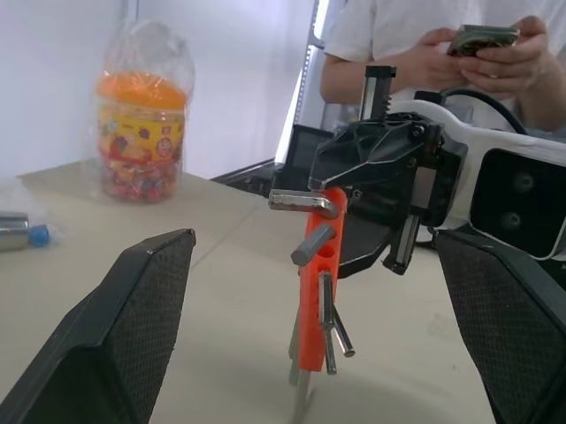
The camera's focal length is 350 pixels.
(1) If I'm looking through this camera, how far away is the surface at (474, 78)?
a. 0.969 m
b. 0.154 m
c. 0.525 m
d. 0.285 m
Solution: c. 0.525 m
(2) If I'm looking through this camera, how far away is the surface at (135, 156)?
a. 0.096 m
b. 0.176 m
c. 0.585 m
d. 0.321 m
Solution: c. 0.585 m
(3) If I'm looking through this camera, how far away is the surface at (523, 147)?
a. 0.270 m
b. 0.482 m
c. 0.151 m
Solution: c. 0.151 m
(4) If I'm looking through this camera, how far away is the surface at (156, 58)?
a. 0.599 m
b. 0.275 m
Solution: a. 0.599 m
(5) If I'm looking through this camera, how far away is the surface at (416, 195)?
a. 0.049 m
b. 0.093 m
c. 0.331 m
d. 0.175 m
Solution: d. 0.175 m
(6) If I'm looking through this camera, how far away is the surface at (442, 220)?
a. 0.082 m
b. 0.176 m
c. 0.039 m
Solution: b. 0.176 m
